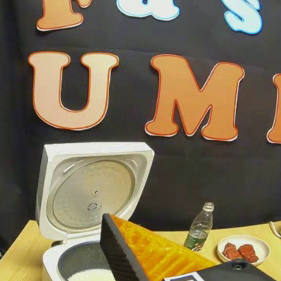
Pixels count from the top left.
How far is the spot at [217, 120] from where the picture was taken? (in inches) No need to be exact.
34 in
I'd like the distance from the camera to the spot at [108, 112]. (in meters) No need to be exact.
0.83 m
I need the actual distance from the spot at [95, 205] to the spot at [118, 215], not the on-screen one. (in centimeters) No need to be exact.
7 cm
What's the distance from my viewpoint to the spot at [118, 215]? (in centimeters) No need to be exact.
51 cm
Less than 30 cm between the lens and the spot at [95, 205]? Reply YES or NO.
NO
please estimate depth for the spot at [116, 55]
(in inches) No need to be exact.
31 in
